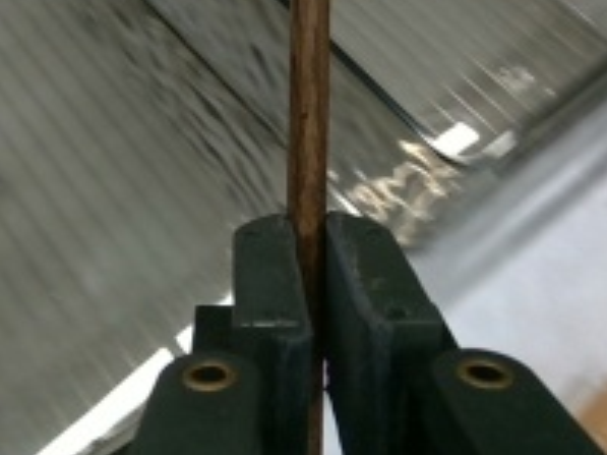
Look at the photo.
Estimate depth: the spot at pixel (196, 291). I need it in millimeters. A rough figure will do. Answer in a sentence.
Answer: I'd say 249 mm.
What is the Euclidean distance between the spot at pixel (416, 251) and the chopstick at (309, 87), in millimeters? A rough figure will do. Tell me briefly.
Answer: Estimated: 180 mm.
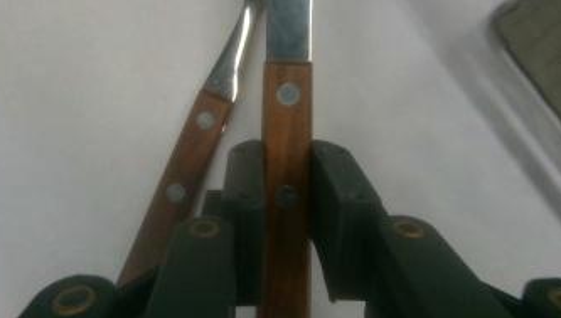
Estimate depth: the spot at pixel (93, 51). I need it in millimeters. A rough figure will do. Answer in a sentence.
Answer: I'd say 134 mm.
What is the Euclidean distance between the matching wooden-handled fork at (187, 164) and the wooden-handled steel knife at (285, 103), in millimeters? A rough figure will do. Tell me briefly.
Answer: Estimated: 56 mm.
